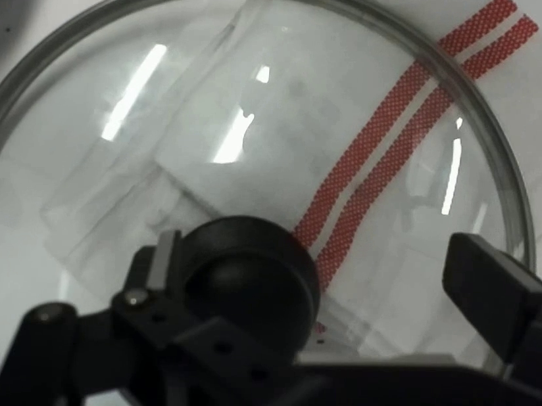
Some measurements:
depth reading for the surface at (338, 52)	19.5 cm
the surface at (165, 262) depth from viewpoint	13.1 cm
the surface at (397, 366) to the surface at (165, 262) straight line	6.5 cm
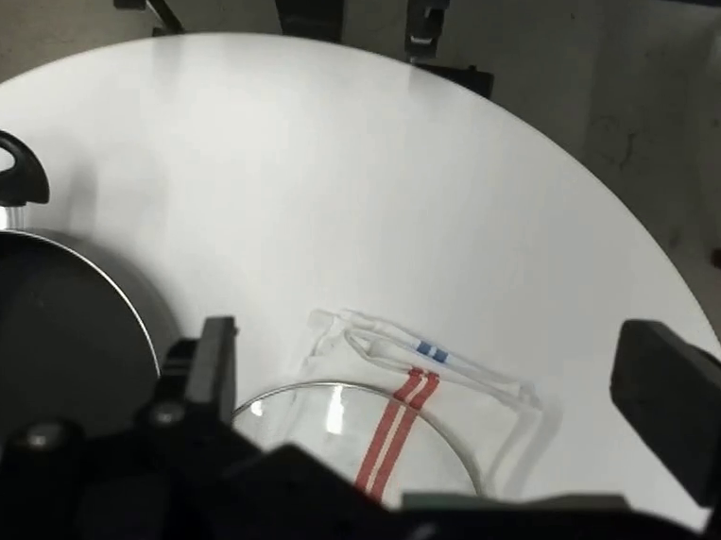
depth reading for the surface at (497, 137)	56.8 cm
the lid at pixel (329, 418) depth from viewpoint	55.0 cm
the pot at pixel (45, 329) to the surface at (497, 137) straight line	41.4 cm
